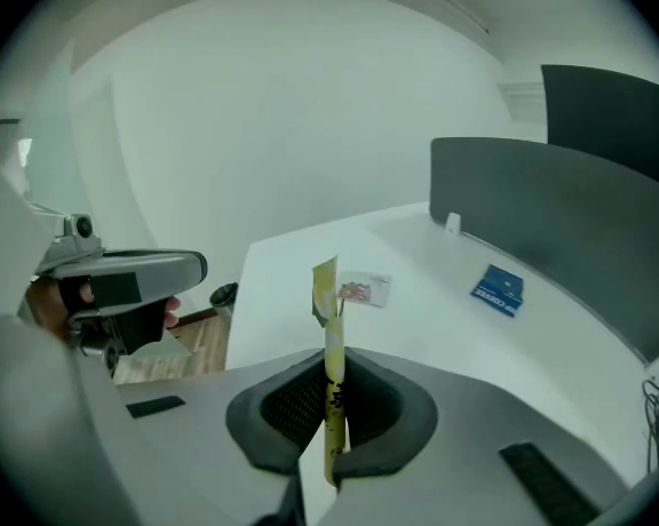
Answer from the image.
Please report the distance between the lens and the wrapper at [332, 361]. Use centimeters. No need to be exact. approx. 9 cm
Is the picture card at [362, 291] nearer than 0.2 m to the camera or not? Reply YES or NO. NO
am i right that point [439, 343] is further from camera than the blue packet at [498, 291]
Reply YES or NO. NO
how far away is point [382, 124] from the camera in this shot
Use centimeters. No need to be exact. approx. 107 cm
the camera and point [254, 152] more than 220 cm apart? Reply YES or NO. NO
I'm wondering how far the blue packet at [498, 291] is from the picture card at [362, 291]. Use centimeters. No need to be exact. approx. 25 cm
